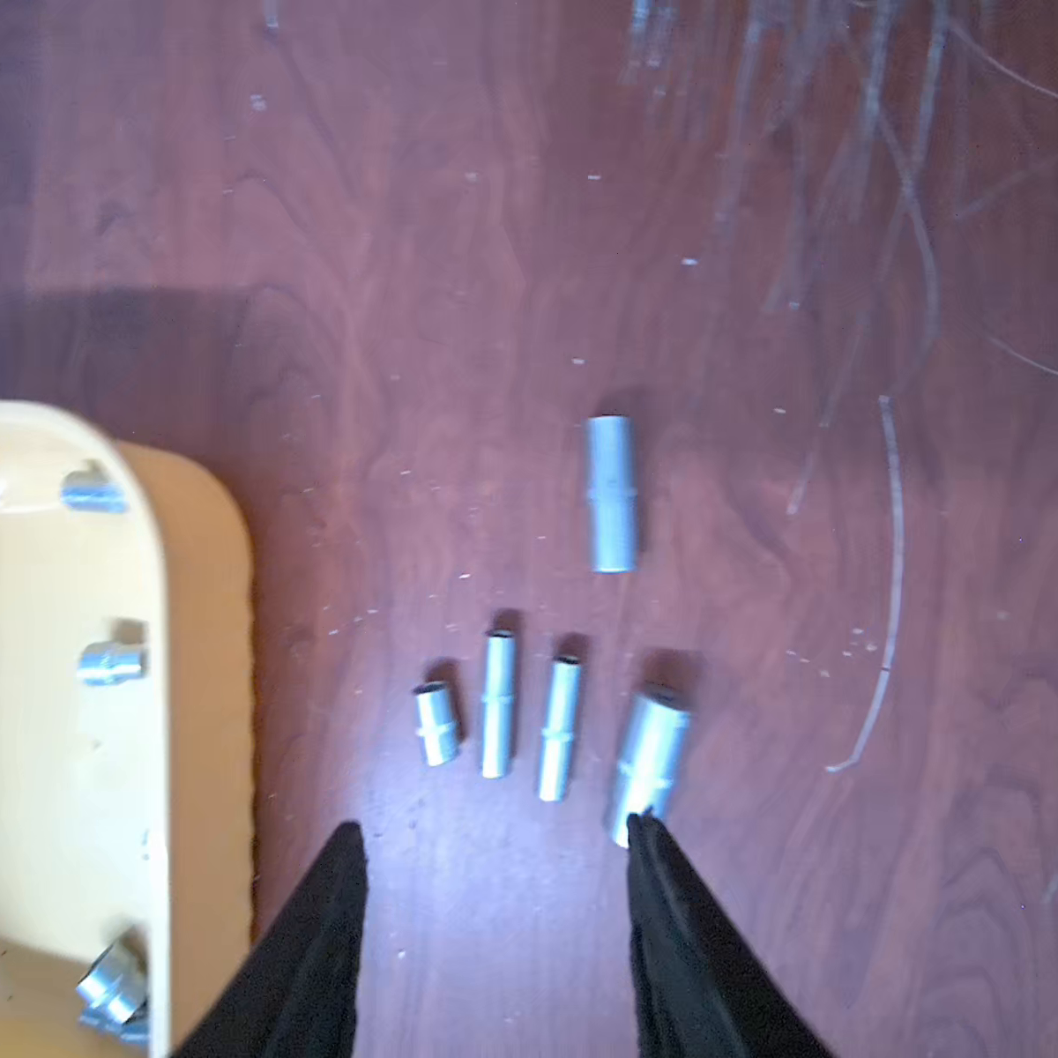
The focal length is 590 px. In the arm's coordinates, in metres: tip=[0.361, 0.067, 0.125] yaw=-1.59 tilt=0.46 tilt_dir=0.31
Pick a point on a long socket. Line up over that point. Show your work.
Long socket: pixel (499, 644)
Going straight down, the gripper lands at: (561, 675)
Offset right in the image ~ -0.021 m
Offset up in the image ~ 0.009 m
Image right, in the arm's axes = (cos(yaw), sin(yaw)) = (cos(-1.59), sin(-1.59)) = (-0.019, -1.000)
Image up, in the arm's axes = (-sin(yaw), cos(yaw)) = (1.000, -0.019)
Move = offset right * image right + offset up * image up = -0.021 * (-0.019, -1.000) + 0.009 * (1.000, -0.019) = (0.009, 0.021) m
Target = tip + move = (0.361, 0.067) + (0.009, 0.021) = (0.370, 0.088) m
Distance to move = sqrt(0.009**2 + 0.021**2) = 0.023 m
Lined up to begin with (within 0.02 m)? 0.023 >= 0.02, so no
